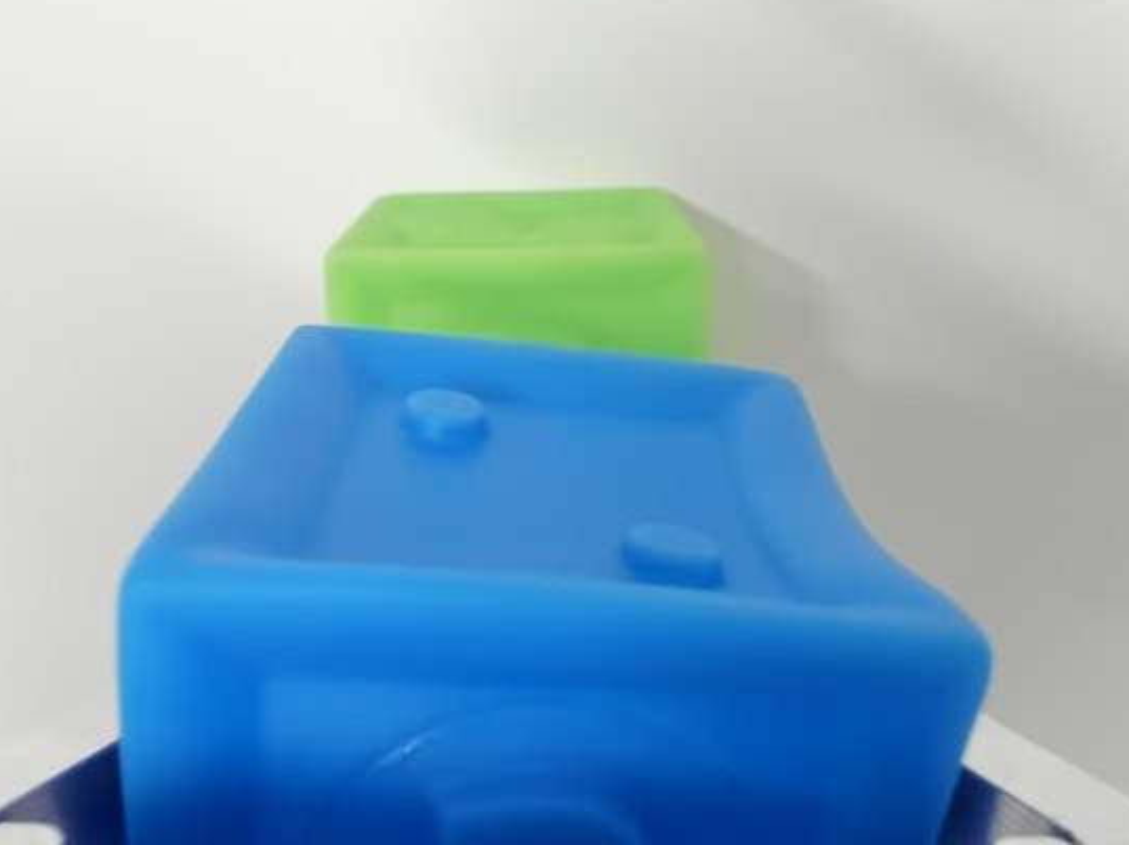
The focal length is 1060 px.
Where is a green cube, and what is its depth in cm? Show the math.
Location: (583, 268)
Opposite edges: (334, 245), (709, 277)
Span in the image = √((709 - 334)² + (277 - 245)²) = 376 px
True span ≈ 5.3 cm
Depth = focal length × true span / span in the image = 1060 × 5.3 / 376 = 14.9 cm
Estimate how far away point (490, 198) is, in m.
0.19
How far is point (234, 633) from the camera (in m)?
0.07
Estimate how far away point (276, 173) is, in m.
0.19
